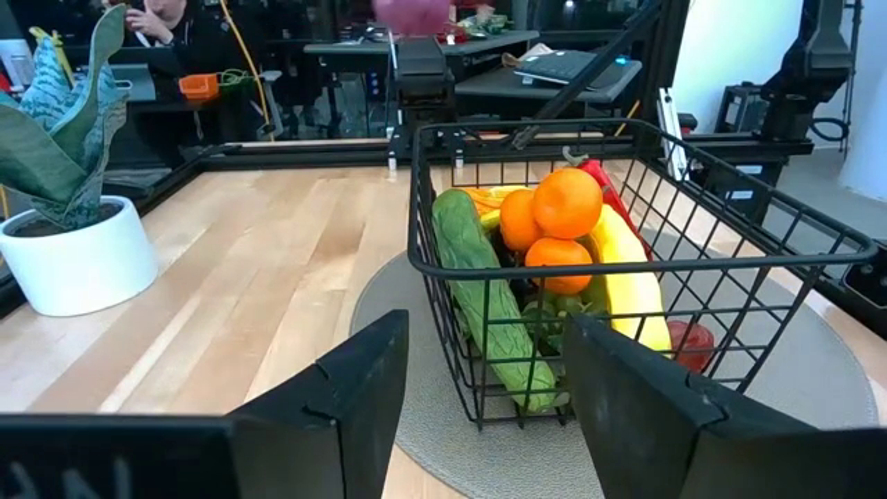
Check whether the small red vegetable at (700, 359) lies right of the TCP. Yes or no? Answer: Yes.
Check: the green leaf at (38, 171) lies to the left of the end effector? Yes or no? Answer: Yes.
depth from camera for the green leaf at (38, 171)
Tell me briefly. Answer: It's roughly 33.4 centimeters from the lens.
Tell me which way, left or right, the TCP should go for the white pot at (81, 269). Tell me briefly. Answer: Left for the white pot at (81, 269).
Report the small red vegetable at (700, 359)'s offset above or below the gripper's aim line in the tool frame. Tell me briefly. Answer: Go 10.3 centimeters down.
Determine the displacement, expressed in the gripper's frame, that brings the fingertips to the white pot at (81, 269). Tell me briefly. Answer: Move 31.4 centimeters left, 8.2 centimeters down and 24.3 centimeters forward.
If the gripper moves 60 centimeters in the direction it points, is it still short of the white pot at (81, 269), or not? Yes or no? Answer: No.
